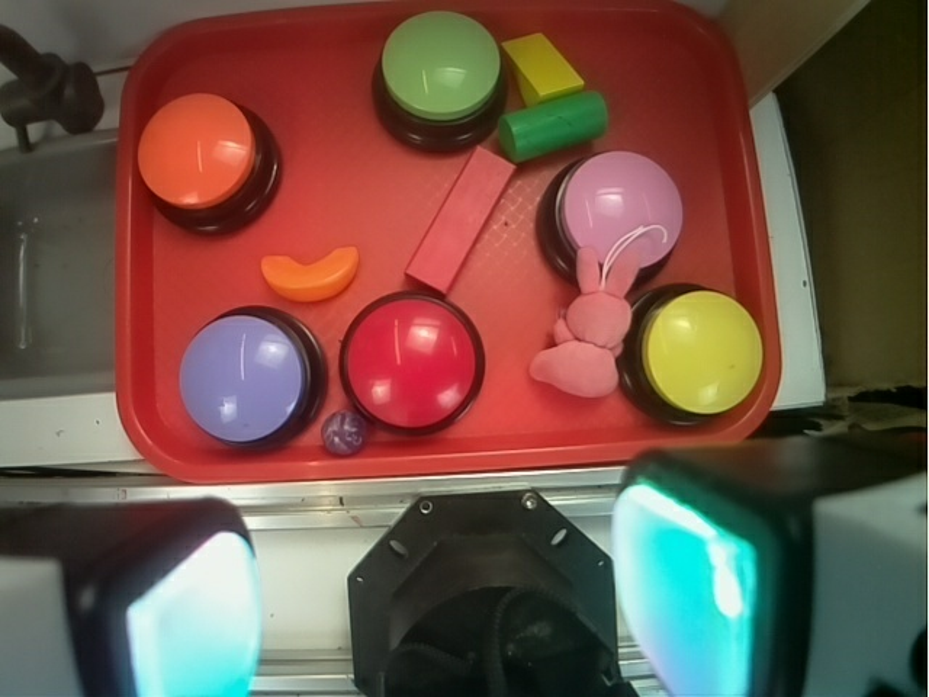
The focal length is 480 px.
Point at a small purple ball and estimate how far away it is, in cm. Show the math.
Position in the image: (344, 431)
Edge pixels: (321, 432), (366, 432)
Span in pixels = 366 - 321 = 45 px
Real span ≈ 2.6 cm
Distance from the camera = focal length × real span / span in pixels = 480 × 2.6 / 45 = 27.7 cm
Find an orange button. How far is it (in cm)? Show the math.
Position in the image: (201, 151)
Edge pixels: (142, 179), (250, 125)
Span in pixels = √((250 - 142)² + (179 - 125)²) = 121 px
Real span ≈ 7.2 cm
Distance from the camera = focal length × real span / span in pixels = 480 × 7.2 / 121 = 28.6 cm
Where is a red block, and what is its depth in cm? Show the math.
Position in the image: (460, 219)
Edge pixels: (425, 283), (496, 154)
Span in pixels = √((496 - 425)² + (283 - 154)²) = 147 px
Real span ≈ 9.1 cm
Distance from the camera = focal length × real span / span in pixels = 480 × 9.1 / 147 = 29.7 cm
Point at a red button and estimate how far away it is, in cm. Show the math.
Position in the image: (412, 360)
Edge pixels: (345, 340), (480, 385)
Span in pixels = √((480 - 345)² + (385 - 340)²) = 142 px
Real span ≈ 8.2 cm
Distance from the camera = focal length × real span / span in pixels = 480 × 8.2 / 142 = 27.7 cm
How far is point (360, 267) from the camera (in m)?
0.30
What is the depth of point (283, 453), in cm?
28.6
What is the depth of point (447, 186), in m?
0.30
